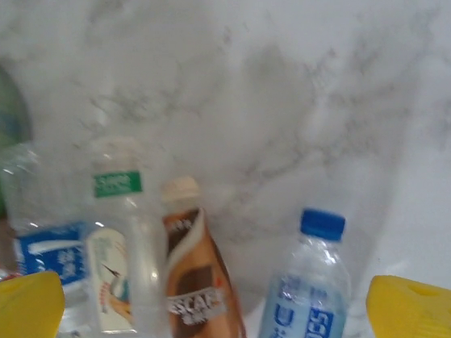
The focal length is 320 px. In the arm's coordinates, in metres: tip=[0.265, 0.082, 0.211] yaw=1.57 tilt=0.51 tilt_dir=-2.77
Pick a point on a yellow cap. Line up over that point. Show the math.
Yellow cap: at (180, 188)
Spot straight below the gripper: (260, 219)
Gap right in the image ≈ -0.066 m
Gap up in the image ≈ 0.028 m
Image right, in the arm's axes = (cos(yaw), sin(yaw)) = (cos(1.57), sin(1.57)) = (0.001, 1.000)
Image up, in the arm's axes = (-sin(yaw), cos(yaw)) = (-1.000, 0.001)
Move = gap right × image right + gap up × image up = -0.066 × (0.001, 1.000) + 0.028 × (-1.000, 0.001) = (-0.028, -0.066) m
Target = tip + move = (0.265, 0.082) + (-0.028, -0.066) = (0.237, 0.016) m
Distance to move = √((-0.028)² + (-0.066)²) = 0.072 m
Lined up already (within 0.02 m)? 0.072 ≥ 0.02, so no
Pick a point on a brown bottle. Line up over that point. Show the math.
Brown bottle: at (206, 319)
Spot straight below the gripper: (260, 219)
Gap right in the image ≈ -0.036 m
Gap up in the image ≈ -0.066 m
Image right, in the arm's axes = (cos(yaw), sin(yaw)) = (cos(1.57), sin(1.57)) = (0.001, 1.000)
Image up, in the arm's axes = (-sin(yaw), cos(yaw)) = (-1.000, 0.001)
Move = gap right × image right + gap up × image up = -0.036 × (0.001, 1.000) + (-0.066) × (-1.000, 0.001) = (0.066, -0.036) m
Target = tip + move = (0.265, 0.082) + (0.066, -0.036) = (0.331, 0.046) m
Distance to move = √(0.066² + (-0.036)²) = 0.075 m
Lined up already (within 0.02 m)? 0.075 ≥ 0.02, so no
